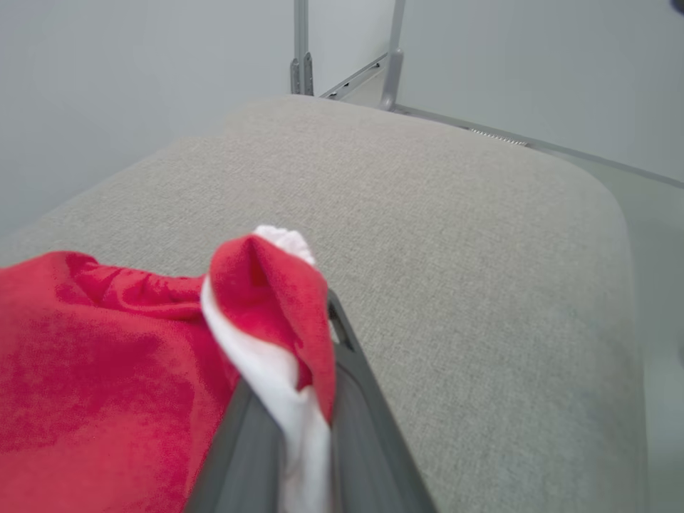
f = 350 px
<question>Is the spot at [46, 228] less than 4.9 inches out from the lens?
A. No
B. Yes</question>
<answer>A. No</answer>
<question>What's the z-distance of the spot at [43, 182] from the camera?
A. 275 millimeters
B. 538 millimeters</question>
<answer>B. 538 millimeters</answer>
